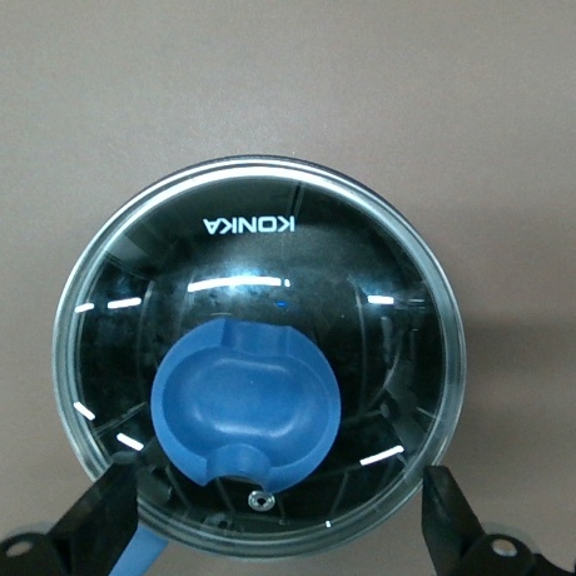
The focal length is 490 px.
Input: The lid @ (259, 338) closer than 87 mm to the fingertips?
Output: Yep.
